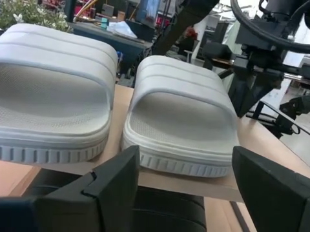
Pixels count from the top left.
[INFO] the grey slides seen at (108,110) depth: 161 millimeters
[INFO] closer: the point at (225,193) or the point at (60,14): the point at (225,193)
[INFO] point-to-point distance the grey slides seen at (108,110)–the point at (60,14): 454 millimeters
